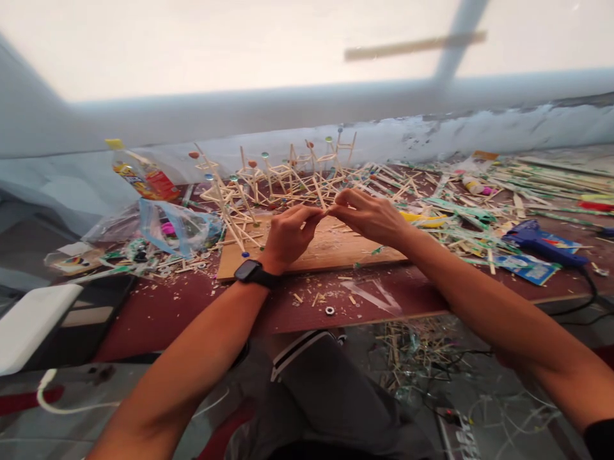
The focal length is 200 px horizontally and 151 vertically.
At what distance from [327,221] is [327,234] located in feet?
0.179

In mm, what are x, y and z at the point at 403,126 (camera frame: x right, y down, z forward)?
(310, -439, 652)

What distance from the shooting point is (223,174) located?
0.703 m

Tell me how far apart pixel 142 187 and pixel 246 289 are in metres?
0.546

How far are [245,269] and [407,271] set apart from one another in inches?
10.77

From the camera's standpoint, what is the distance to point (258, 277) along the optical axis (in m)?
0.281

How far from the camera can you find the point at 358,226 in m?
0.295

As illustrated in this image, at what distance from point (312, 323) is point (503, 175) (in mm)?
746

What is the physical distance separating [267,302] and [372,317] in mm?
162

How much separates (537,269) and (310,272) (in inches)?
15.45

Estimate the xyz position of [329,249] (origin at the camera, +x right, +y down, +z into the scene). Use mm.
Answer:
(42, 49, 378)

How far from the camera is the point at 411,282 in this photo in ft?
1.095

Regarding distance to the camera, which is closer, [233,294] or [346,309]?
[233,294]

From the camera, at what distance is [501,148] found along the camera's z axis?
769mm

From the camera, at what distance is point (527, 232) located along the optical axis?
1.279 feet

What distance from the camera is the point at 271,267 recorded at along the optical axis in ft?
0.960

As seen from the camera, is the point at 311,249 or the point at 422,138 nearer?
the point at 311,249

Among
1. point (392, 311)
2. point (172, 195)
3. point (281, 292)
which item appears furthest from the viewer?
point (172, 195)

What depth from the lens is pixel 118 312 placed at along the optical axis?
0.327 metres

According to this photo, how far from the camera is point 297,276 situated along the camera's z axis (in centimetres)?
35.4

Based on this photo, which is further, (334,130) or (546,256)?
(334,130)

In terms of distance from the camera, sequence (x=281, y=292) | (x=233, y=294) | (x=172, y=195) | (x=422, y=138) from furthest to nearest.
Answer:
(x=422, y=138) → (x=172, y=195) → (x=281, y=292) → (x=233, y=294)

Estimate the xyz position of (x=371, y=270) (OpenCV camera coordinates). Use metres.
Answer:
(0.116, 0.096, 0.360)
